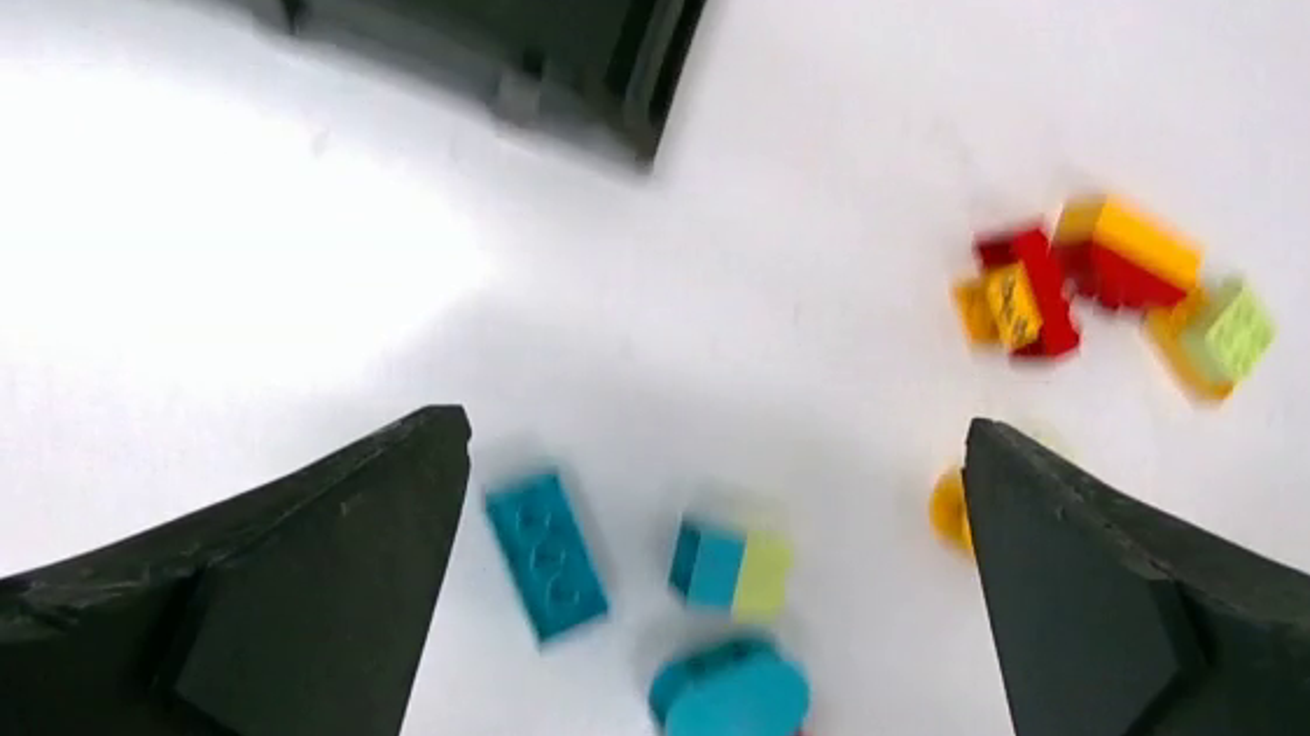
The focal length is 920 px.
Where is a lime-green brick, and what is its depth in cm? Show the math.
Position in the image: (1231, 330)
Opposite edges: (1201, 371), (1254, 300)
Size in pixels = √((1254 - 1201)² + (371 - 300)²) = 89 px
Actual size ≈ 4.2 cm
Distance from the camera = focal length × actual size / size in pixels = 920 × 4.2 / 89 = 43.4 cm
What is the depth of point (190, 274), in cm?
33.3
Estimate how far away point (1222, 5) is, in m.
0.487
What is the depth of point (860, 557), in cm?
41.9
